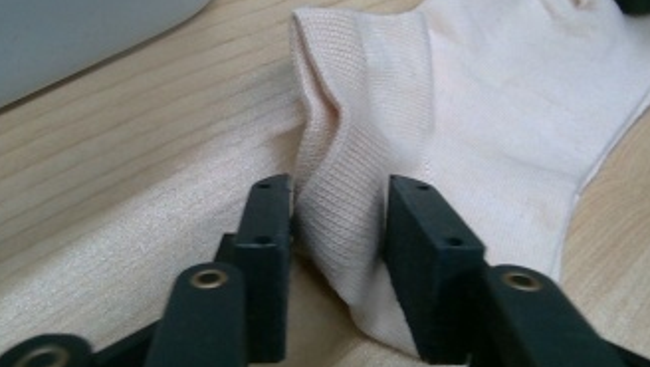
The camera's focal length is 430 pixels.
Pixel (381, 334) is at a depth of 101 mm.
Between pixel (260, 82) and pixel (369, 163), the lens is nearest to pixel (369, 163).
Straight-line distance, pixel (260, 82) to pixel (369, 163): 55 mm.
